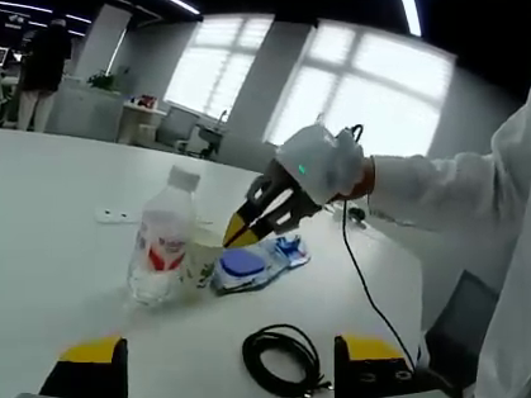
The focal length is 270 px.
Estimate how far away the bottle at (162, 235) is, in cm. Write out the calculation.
Actual span ≈ 5.4 cm
Endpoints: (140, 229), (188, 243)
Apparent span = √((188 - 140)² + (243 - 229)²) = 50 px
Distance = focal length · actual span / apparent span = 270 · 5.4 / 50 = 29.2 cm
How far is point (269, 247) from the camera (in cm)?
58.5
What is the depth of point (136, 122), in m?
3.230
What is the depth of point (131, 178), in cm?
69.1
